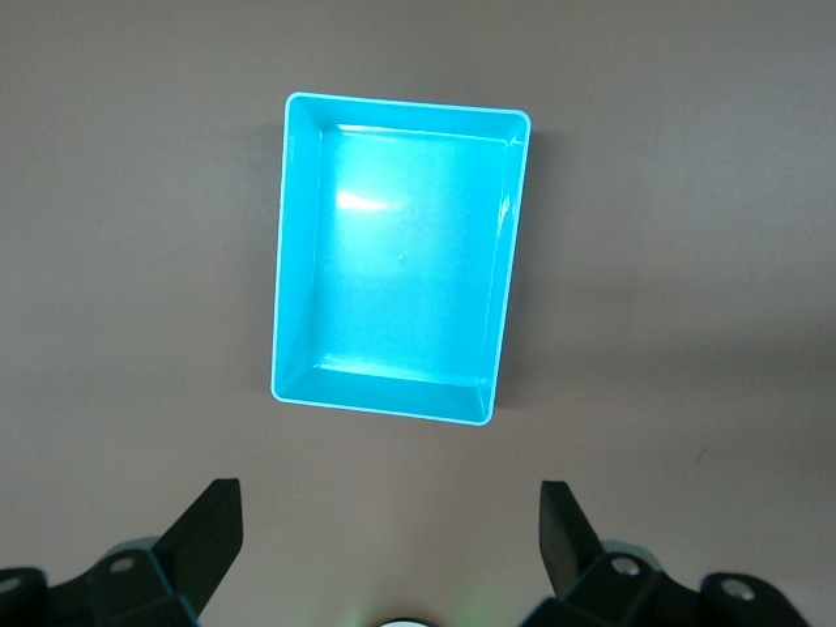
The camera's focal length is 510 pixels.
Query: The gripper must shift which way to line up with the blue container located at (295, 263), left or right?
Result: Left
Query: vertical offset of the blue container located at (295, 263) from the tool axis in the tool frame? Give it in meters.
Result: Up by 0.089 m
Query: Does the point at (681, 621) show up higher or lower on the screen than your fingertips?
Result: Lower
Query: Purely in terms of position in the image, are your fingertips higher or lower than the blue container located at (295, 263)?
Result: Lower
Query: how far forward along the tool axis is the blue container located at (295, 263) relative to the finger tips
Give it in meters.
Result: 0.408 m
